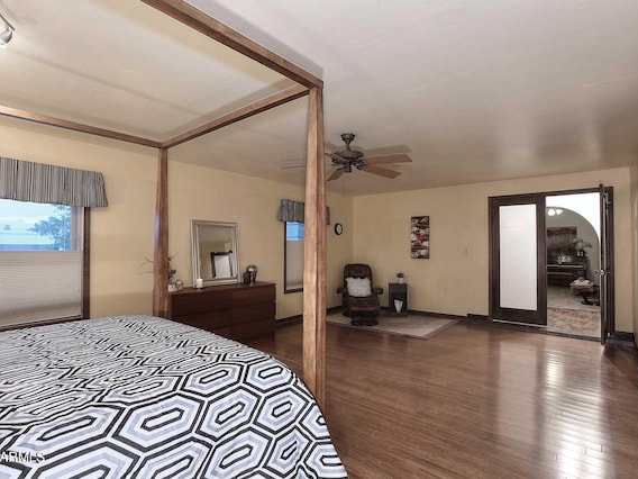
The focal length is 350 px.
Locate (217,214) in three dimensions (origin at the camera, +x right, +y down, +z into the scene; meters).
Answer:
(-1.47, -0.36, 5.03)

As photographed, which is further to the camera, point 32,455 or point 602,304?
point 602,304

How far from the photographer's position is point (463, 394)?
311 cm

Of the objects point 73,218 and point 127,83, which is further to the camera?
point 73,218

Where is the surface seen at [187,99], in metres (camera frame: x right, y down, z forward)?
(-1.03, -1.09, 2.71)

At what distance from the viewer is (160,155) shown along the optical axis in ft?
10.5

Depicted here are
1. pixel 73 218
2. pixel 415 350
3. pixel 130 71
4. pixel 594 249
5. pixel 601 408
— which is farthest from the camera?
pixel 594 249

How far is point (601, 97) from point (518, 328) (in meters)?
4.04

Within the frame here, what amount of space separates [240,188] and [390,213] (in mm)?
3210

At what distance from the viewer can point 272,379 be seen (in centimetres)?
166

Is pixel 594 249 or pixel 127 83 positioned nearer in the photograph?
pixel 127 83

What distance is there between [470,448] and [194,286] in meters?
3.68

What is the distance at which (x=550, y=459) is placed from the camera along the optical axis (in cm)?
216

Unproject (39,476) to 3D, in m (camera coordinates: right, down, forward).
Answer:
(-0.82, 0.70, 1.03)

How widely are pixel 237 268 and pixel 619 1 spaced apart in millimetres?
4714

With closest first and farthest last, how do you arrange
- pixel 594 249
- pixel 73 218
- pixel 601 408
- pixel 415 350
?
pixel 601 408, pixel 73 218, pixel 415 350, pixel 594 249

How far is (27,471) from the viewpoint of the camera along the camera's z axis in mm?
1016

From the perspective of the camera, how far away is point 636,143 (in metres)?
3.69

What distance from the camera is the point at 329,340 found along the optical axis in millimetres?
4936

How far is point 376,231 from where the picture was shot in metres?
7.31

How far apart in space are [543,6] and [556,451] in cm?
259

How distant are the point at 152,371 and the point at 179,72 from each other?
6.05 ft

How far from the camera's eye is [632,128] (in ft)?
10.6
